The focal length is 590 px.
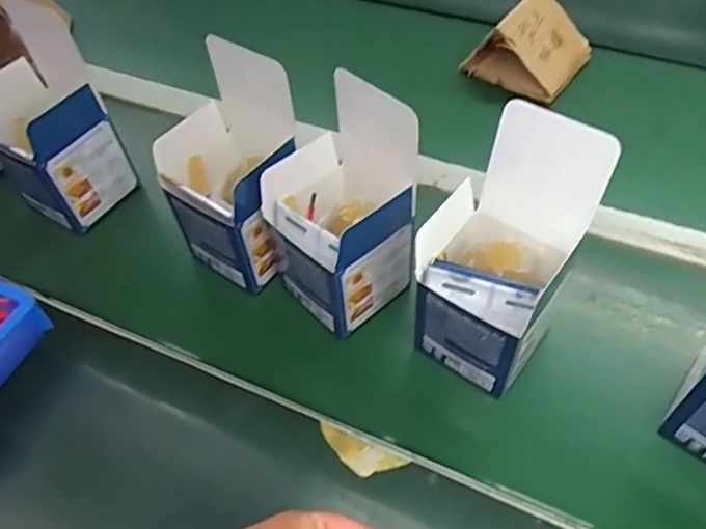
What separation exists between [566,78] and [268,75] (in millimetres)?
371

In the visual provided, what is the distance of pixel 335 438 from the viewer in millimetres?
435

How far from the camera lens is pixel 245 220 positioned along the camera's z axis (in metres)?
0.46

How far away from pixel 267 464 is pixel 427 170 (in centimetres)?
30.2

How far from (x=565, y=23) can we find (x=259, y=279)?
44.4 centimetres

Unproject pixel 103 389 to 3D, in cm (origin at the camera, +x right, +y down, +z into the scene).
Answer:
(-19.2, 9.6, 46.3)

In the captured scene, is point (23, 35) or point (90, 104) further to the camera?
point (23, 35)

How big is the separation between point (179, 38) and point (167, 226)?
565mm

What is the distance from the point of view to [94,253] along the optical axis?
0.58 meters

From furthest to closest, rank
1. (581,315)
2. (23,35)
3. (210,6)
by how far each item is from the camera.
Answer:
(210,6)
(23,35)
(581,315)

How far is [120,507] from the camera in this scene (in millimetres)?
440

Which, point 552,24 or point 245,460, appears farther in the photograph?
point 552,24

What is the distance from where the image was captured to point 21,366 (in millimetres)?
463

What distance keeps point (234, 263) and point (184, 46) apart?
71.0 centimetres

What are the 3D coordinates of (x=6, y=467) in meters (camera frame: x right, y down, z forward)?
(-0.250, 0.147, 0.437)

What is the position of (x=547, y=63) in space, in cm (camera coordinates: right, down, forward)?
(21.4, -22.1, 64.7)

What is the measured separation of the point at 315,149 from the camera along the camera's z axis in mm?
459

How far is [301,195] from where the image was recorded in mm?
472

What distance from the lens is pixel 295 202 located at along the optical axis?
0.47 m

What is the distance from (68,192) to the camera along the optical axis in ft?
1.76

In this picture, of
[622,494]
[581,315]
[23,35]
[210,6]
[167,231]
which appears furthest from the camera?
[210,6]

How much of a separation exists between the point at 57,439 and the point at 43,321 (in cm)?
9.3

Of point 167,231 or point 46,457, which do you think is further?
point 167,231
